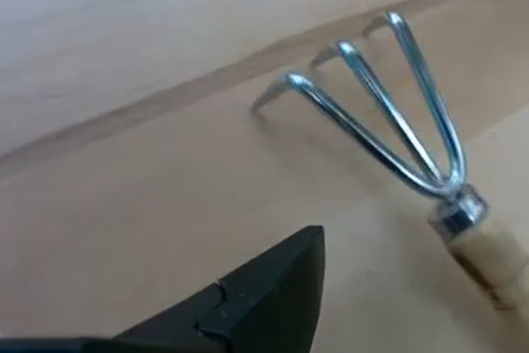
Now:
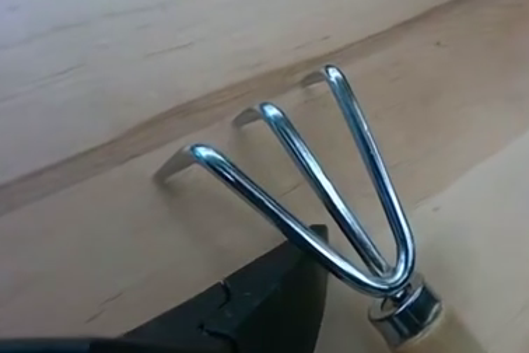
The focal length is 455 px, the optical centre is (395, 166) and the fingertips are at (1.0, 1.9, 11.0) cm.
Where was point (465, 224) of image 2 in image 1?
[516, 153]
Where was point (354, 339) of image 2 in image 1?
[417, 240]
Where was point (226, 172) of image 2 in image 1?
[316, 97]
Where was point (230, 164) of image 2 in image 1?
[319, 90]
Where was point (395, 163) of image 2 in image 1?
[454, 101]
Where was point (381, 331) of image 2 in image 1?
[437, 231]
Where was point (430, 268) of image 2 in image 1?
[481, 184]
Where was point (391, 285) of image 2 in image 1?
[446, 192]
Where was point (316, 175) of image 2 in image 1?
[386, 104]
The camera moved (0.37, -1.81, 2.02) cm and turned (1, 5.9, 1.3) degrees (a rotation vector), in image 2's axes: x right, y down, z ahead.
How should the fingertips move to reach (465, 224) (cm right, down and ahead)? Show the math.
Match in image 1: (516, 153)
Lens distortion: small
Corrected for the turn = (516, 153) rotated by (-1, -5.9, -1.3) degrees = (467, 159)
Disparity in y = 159 - 224 = -65 px
Pixels from centre = 159 - 166 = -7 px
Depth = (focal length * move down - pixels from centre * move ahead) / disparity = (455 * (-1.81) - (-7) * 2.02) / (-65) = (-823.55 - (-14.14)) / (-65) = -809.41 / (-65) = 12.5 cm
Right of the camera = (x - centre x) * depth / focal length = (465 - 395) * 12.5 / 455 = 1.9 cm
Down from the camera = (y - centre y) * depth / focal length = (224 - 166) * 12.5 / 455 = 1.6 cm
Offset = (right, down, depth) - fingertips = (1.9, 1.6, 12.5) - (1.0, 1.9, 11.0) = (0.9, -0.3, 1.5) cm
If I closed now, would that point be between the fingertips? no
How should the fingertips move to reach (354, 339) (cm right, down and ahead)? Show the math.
Match in image 1: (417, 240)
Lens distortion: small
Corrected for the turn = (417, 240) rotated by (-1, -5.9, -1.3) degrees = (372, 248)
Disparity in y = 248 - 339 = -91 px
Pixels from centre = 248 - 166 = 82 px
Depth = (focal length * move down - pixels from centre * move ahead) / disparity = (455 * (-1.81) - 82 * 2.02) / (-91) = (-823.55 - 165.64) / (-91) = -989.19 / (-91) = 10.9 cm
Right of the camera = (x - centre x) * depth / focal length = (354 - 395) * 10.9 / 455 = -1.0 cm
Down from the camera = (y - centre y) * depth / focal length = (339 - 166) * 10.9 / 455 = 4.1 cm
Offset = (right, down, depth) - fingertips = (-1.0, 4.1, 10.9) - (1.0, 1.9, 11.0) = (-2.0, 2.2, -0.1) cm
If I closed now, would that point be between the fingertips? no
